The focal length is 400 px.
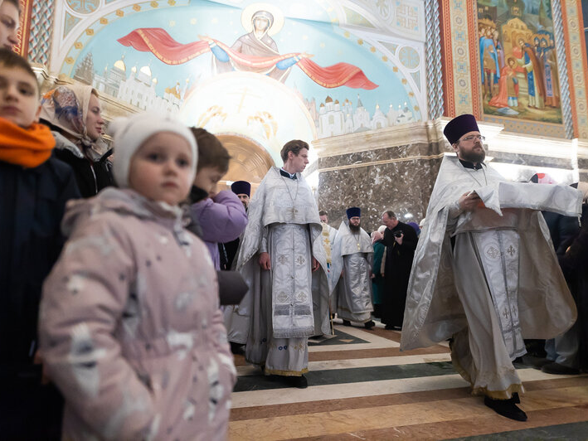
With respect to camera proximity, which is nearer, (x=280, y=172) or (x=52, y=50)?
(x=280, y=172)

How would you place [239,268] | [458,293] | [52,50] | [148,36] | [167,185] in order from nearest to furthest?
[167,185]
[458,293]
[239,268]
[52,50]
[148,36]

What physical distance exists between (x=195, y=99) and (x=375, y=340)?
7102mm

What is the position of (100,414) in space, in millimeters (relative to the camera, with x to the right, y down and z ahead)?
(-334, 334, 693)

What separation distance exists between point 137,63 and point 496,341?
7.81m

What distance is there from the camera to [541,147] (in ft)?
29.8

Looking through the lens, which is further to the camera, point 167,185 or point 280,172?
point 280,172

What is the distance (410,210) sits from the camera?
7954mm

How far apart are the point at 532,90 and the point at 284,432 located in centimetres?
1011

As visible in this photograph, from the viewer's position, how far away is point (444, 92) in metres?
8.65

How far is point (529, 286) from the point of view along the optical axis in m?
2.84

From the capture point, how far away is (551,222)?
3869mm

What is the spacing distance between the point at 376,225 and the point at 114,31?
6120 millimetres

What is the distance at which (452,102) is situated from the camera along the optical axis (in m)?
8.58

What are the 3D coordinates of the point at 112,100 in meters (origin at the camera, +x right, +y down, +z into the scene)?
(-3.19, -2.10, 7.03)

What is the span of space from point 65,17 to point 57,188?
7.12 meters

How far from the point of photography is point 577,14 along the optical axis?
33.1 feet

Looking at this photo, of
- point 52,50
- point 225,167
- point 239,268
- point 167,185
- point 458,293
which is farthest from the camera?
point 52,50

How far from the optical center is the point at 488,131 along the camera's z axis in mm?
8412

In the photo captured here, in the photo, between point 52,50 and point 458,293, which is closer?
point 458,293

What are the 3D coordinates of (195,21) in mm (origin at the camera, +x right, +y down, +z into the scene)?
(-2087, -4217, 8489)

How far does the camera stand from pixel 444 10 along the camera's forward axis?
8846 millimetres

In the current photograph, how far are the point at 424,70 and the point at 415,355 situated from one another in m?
7.00
